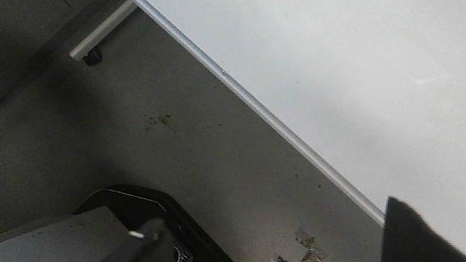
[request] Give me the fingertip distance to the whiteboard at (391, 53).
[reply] Roughly 26.2 cm.
